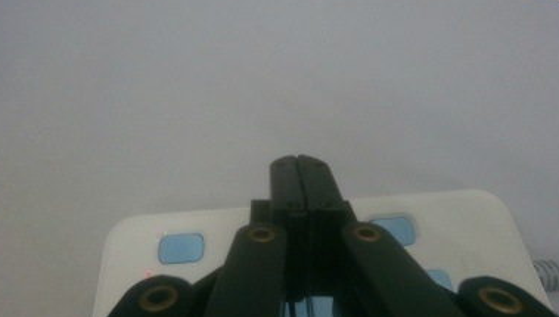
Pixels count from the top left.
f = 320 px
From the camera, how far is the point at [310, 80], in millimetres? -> About 206 mm from the camera.
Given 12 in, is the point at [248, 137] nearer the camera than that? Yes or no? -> Yes.
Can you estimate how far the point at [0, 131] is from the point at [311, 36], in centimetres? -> Somewhere around 20.9 cm.
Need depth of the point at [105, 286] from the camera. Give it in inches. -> Roughly 4.7 in from the viewpoint.
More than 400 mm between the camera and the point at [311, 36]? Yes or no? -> No.
